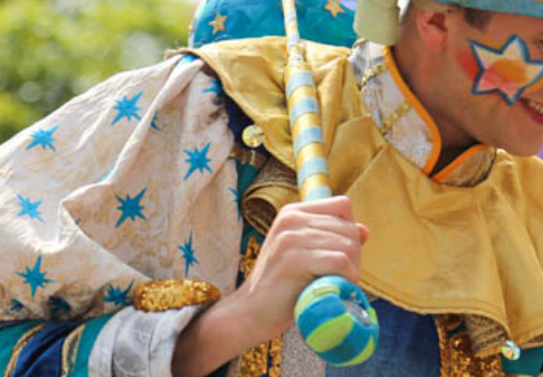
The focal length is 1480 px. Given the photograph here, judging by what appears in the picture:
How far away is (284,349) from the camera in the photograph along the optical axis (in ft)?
7.34

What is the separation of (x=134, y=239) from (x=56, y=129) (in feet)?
0.72

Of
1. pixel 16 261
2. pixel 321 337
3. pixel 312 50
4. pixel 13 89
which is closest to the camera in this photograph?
pixel 321 337

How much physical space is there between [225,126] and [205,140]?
0.17 ft

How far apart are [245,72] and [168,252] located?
0.33 metres

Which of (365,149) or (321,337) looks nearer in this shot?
(321,337)

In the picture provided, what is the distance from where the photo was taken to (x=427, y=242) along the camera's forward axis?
7.44 ft

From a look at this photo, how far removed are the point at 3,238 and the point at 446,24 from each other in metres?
0.74

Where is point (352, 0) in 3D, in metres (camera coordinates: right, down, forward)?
(0.13, -0.30, 2.39)

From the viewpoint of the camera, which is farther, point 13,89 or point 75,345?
point 13,89

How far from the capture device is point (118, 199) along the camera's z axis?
2.09 metres

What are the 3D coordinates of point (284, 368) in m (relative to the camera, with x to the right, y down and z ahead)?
(0.02, 0.27, 2.23)

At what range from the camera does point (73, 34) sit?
10437 mm

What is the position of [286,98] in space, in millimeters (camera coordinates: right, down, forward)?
(23, -137, 2254)

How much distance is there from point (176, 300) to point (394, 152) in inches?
20.6

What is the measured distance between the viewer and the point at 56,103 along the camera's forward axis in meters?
9.95

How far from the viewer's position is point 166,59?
90.7 inches

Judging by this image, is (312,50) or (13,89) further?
(13,89)

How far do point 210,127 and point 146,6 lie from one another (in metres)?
9.23

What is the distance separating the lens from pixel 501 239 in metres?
2.35

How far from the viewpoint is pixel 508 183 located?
249 centimetres

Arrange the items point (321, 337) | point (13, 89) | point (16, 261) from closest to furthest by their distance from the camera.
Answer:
point (321, 337) < point (16, 261) < point (13, 89)

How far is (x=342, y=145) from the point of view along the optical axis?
230 centimetres
